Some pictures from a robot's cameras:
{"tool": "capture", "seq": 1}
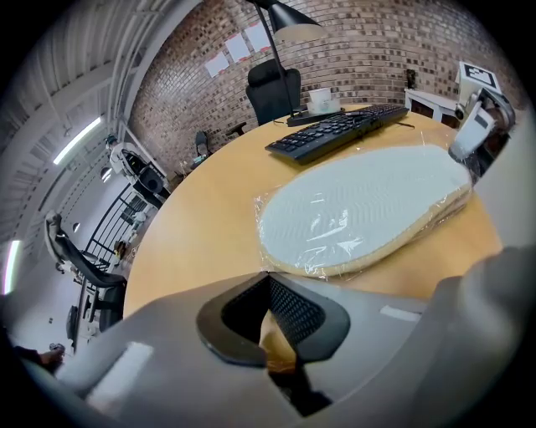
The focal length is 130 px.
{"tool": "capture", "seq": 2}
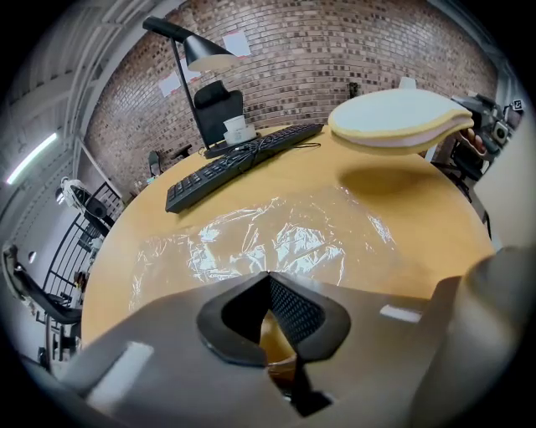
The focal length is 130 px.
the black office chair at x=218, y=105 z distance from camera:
86.5 centimeters
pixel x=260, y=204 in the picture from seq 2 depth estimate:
18.1 centimeters
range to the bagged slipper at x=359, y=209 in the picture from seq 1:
11.2 centimeters
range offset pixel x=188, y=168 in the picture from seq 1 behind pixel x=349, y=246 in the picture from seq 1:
274.6 centimeters
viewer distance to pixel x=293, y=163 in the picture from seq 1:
21.2 centimeters
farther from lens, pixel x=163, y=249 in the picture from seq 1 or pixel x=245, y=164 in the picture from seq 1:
Pixel x=245, y=164 in the picture from seq 1
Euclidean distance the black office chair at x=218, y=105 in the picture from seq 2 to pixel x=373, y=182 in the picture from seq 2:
128.6 centimeters
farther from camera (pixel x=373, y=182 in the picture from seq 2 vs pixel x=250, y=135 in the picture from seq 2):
Pixel x=250, y=135 in the picture from seq 2
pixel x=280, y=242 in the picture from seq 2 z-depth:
13.5 centimeters
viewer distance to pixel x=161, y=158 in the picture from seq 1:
287.7 centimeters
